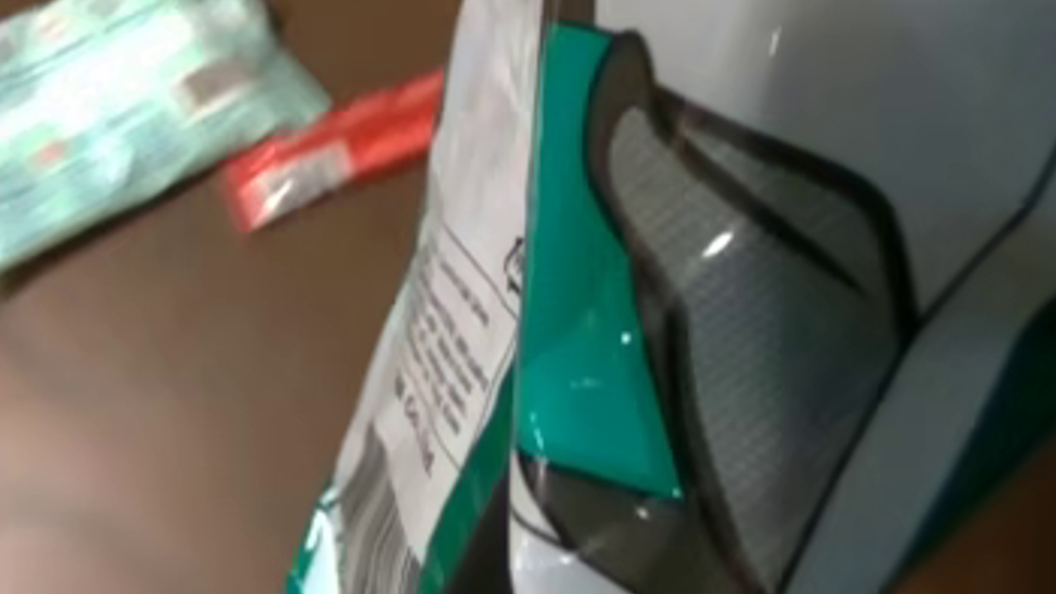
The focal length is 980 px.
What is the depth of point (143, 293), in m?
0.332
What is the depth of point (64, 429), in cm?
31.6
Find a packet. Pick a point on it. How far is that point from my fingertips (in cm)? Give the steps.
Where the fingertips would meet: at (577, 527), depth ≈ 9.5 cm
Packet: at (61, 113), depth ≈ 32.6 cm
Ahead = object depth - fingertip depth = 32.6 - 9.5 = 23.1 cm
Right of the fingertips ≈ -17.3 cm
Down from the fingertips ≈ -5.3 cm
Total distance = sqrt(ahead^2 + right^2 + down^2) = sqrt(23.1^2 + (-17.3)^2 + (-5.3)^2) = 29.3 cm
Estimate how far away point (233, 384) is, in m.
0.328
